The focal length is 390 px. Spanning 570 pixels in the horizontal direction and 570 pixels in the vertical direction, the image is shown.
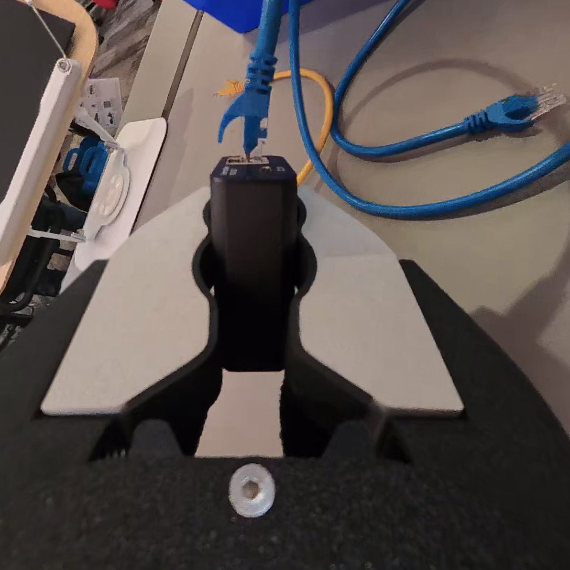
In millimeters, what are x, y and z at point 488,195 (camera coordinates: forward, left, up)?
(179, -93, 43)

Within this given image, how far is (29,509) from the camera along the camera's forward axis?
0.051 m

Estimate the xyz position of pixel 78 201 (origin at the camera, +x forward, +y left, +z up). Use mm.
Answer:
(2035, 1165, 486)

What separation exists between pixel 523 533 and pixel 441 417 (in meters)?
0.016

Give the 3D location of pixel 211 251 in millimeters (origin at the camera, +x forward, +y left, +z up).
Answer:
(100, 20, 10)

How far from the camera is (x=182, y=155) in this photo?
404 mm

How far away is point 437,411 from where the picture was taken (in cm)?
6.8

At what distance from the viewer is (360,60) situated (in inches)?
9.81

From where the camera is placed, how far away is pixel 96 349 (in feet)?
0.237

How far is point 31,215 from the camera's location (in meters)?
0.361

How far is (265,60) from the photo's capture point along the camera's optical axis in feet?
0.319

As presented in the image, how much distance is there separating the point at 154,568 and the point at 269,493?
1.5 cm

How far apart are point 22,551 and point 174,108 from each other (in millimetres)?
484

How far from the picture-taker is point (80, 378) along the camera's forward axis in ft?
0.223

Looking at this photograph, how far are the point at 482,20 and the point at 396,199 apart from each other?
4.29 inches

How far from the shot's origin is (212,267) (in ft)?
0.335
